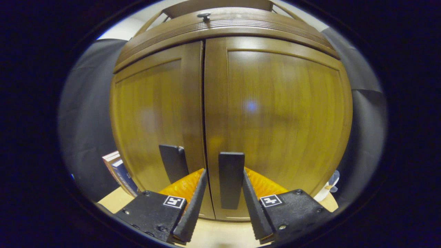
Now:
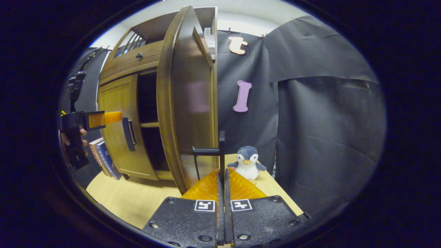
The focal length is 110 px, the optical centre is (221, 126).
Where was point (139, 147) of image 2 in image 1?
hidden
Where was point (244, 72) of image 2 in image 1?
hidden
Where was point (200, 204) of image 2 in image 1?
on the gripper
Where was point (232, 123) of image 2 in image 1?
hidden
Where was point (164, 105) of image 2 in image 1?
moved
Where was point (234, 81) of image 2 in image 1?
hidden
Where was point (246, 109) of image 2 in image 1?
hidden
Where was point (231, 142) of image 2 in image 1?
hidden
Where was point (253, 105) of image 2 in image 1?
hidden
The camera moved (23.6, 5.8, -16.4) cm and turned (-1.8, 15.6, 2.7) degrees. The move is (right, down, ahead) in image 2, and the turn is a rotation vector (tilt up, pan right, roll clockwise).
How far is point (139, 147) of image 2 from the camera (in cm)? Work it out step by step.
Same point in image 1: hidden, so can't triangulate
Depth ≈ 35.0 cm
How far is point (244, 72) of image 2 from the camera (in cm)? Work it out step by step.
Same point in image 1: hidden, so can't triangulate
Depth ≈ 85.5 cm
